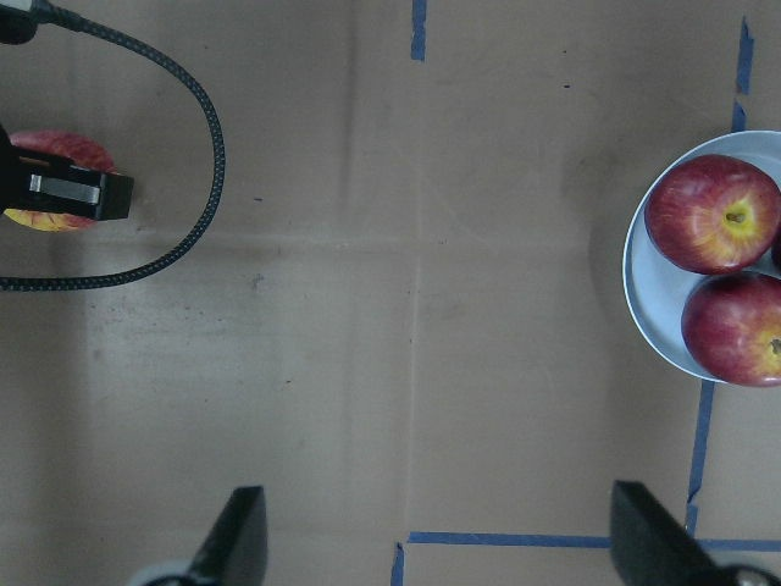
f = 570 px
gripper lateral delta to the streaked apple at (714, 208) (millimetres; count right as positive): 187
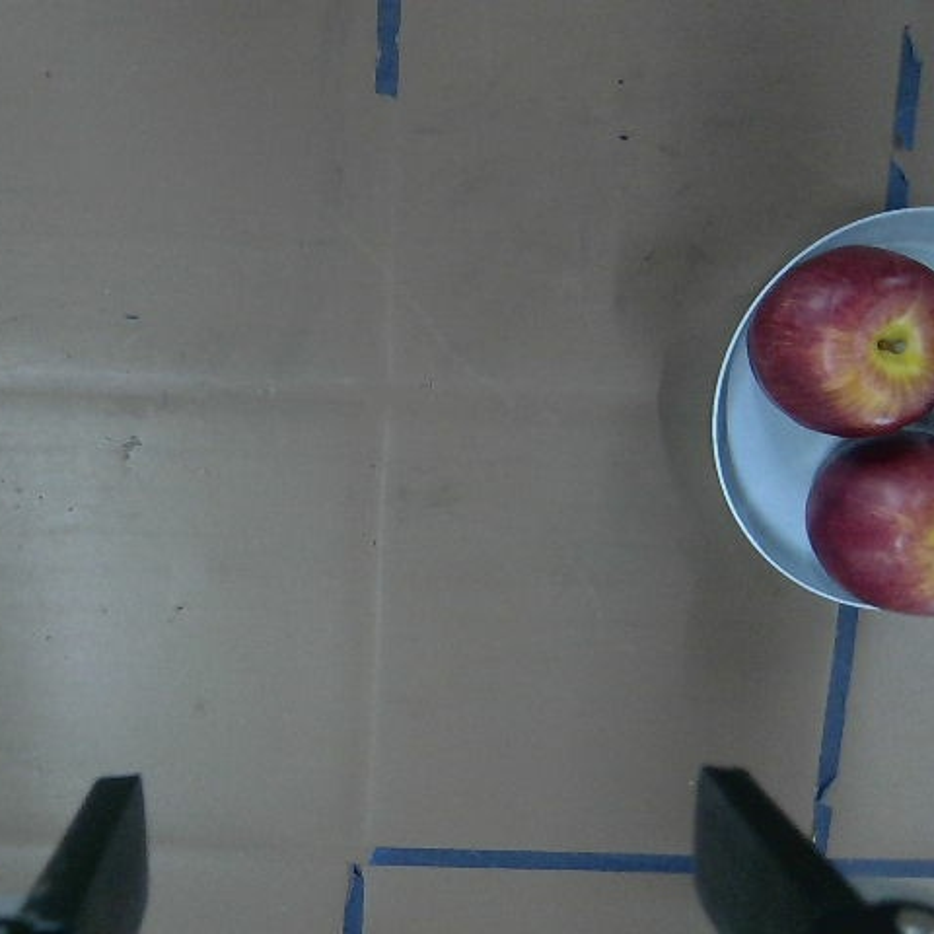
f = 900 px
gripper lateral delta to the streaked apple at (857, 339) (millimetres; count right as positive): 186
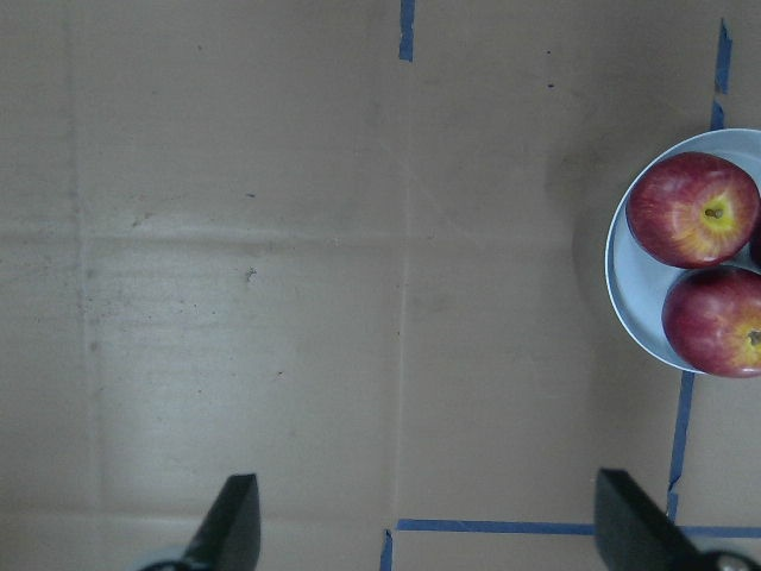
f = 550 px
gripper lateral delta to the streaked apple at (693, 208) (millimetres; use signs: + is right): 187
